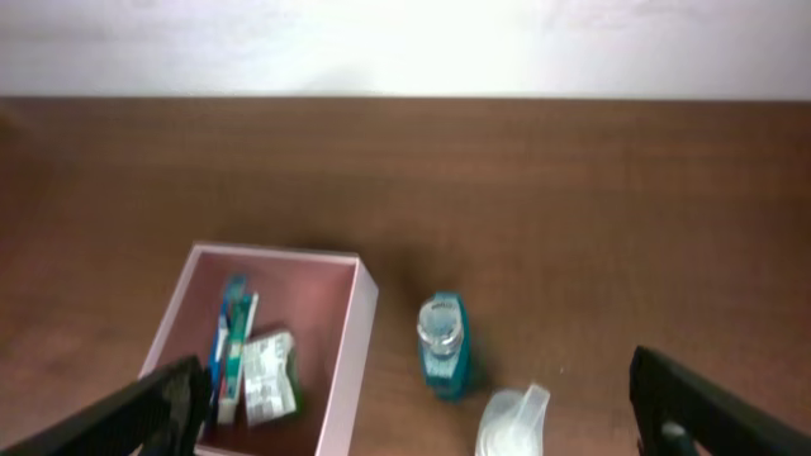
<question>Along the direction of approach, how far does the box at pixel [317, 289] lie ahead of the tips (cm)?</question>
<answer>35.2 cm</answer>
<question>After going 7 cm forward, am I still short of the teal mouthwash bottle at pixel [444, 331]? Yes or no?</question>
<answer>yes</answer>
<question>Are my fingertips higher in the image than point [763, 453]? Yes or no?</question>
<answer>yes</answer>
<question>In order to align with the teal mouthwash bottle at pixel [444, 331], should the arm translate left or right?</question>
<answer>right</answer>
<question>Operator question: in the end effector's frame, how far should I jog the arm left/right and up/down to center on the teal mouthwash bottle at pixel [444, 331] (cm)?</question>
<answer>right 2.8 cm / down 11.0 cm</answer>
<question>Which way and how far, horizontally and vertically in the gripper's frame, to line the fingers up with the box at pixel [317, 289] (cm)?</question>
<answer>left 10.6 cm / down 20.6 cm</answer>
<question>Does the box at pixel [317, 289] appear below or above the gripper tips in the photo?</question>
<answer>above</answer>
